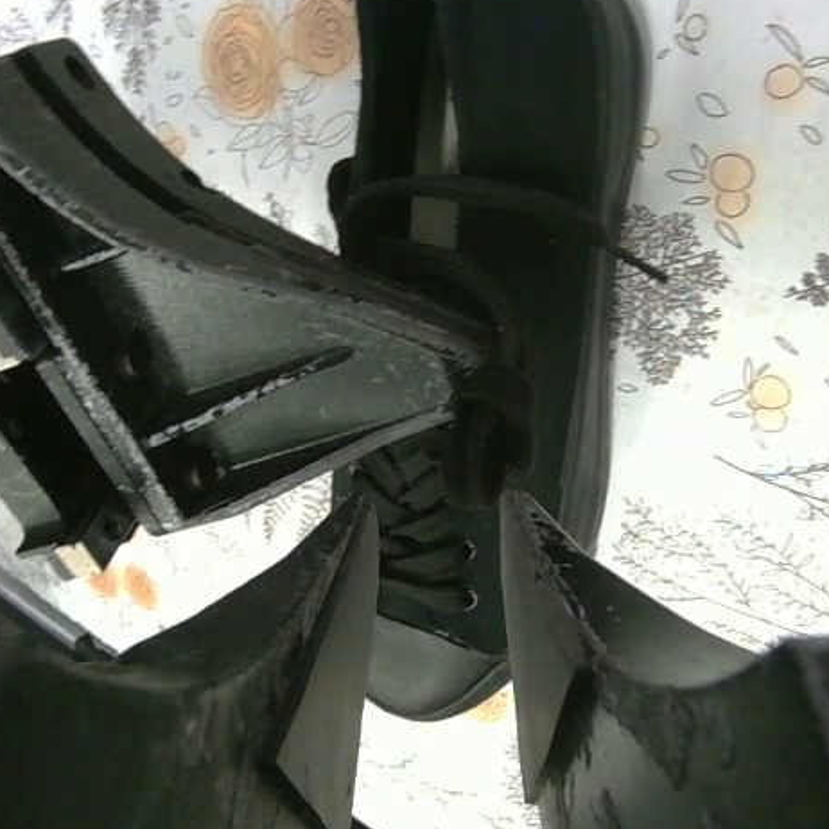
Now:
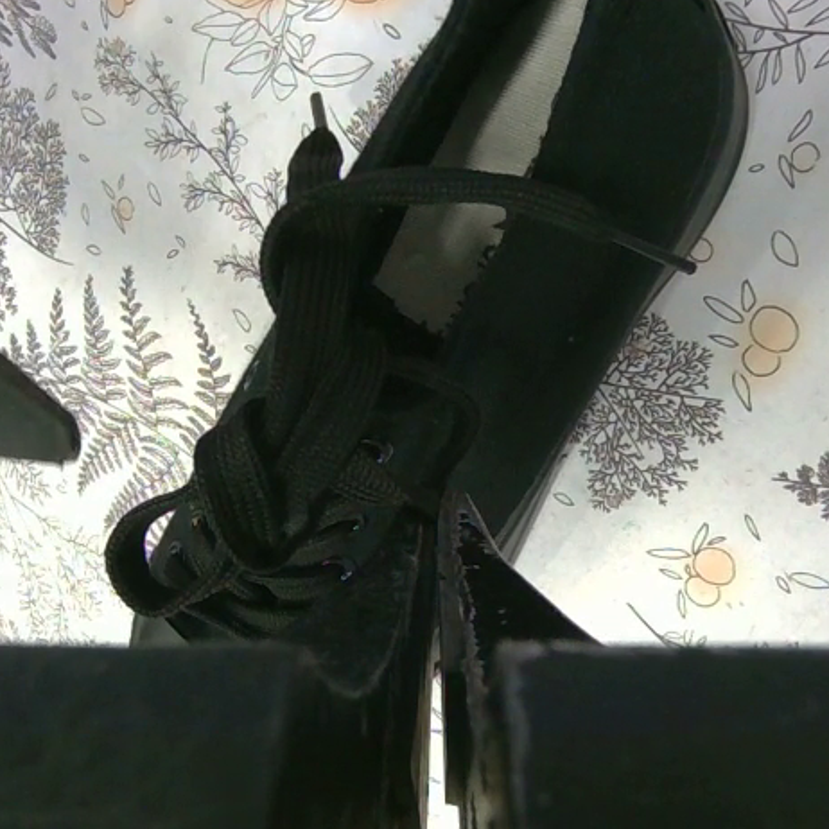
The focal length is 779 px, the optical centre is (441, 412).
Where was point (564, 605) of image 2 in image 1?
[664, 479]
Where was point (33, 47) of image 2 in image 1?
hidden
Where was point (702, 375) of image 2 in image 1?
[692, 237]
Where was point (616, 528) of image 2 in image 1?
[678, 394]
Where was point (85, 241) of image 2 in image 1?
hidden
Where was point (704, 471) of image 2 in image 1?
[727, 315]
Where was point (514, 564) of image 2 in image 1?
[610, 460]
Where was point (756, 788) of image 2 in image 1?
on the gripper
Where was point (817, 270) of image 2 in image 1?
[744, 109]
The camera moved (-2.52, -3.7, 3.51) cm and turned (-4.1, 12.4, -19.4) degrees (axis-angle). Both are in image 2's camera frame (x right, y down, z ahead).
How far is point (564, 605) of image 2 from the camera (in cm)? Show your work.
Match in image 1: (664, 479)
Lens distortion: small
Corrected for the turn = (664, 479) rotated by (4.1, -12.4, 19.4) degrees = (468, 462)
Shift in y = 462 - 605 = -143 px
Pixels from centre = 462 - 412 = 50 px
Depth = (focal length * move down - pixels from centre * move ahead) / shift = (779 * (-3.7) - 50 * 3.51) / (-143) = (-2882.3 - 175.5) / (-143) = -3057.8 / (-143) = 21.4 cm
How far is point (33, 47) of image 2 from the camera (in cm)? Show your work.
Match in image 1: hidden, so can't triangulate
Depth ≈ 26.0 cm
